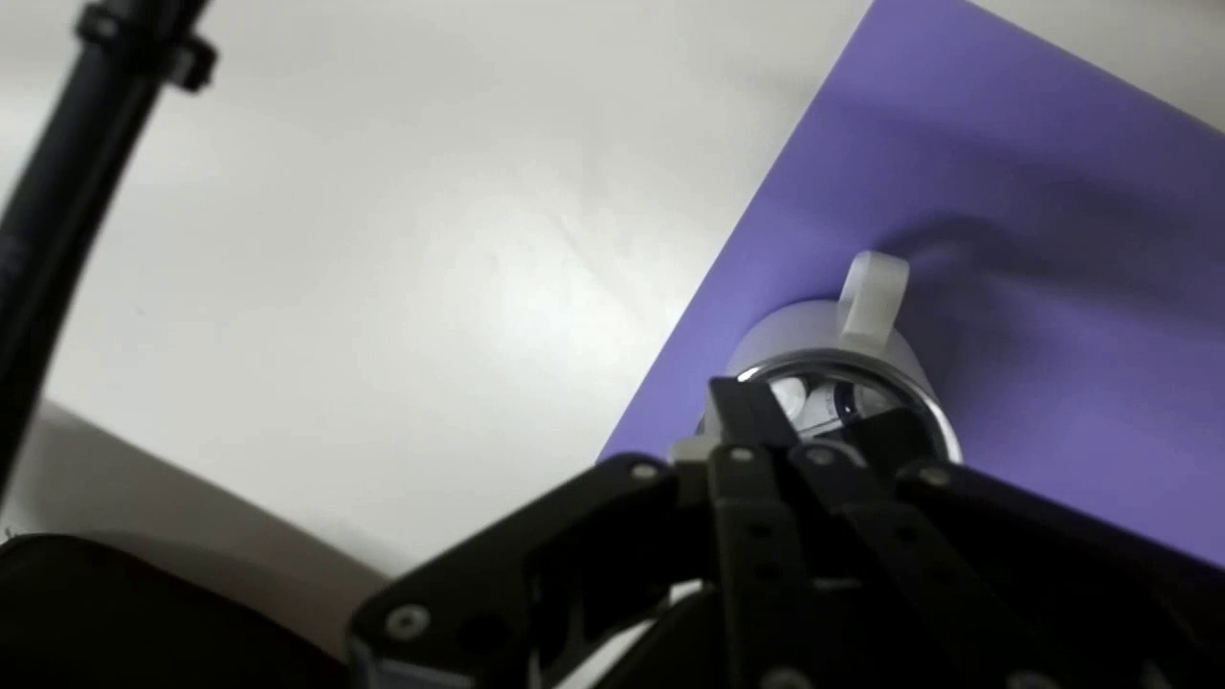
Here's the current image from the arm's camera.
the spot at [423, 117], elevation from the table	0.0 cm.
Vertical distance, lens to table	32.5 cm.
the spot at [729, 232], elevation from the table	0.0 cm.
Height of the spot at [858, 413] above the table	9.2 cm.
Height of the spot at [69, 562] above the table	2.8 cm.
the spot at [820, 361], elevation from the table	9.7 cm.
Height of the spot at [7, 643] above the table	9.6 cm.
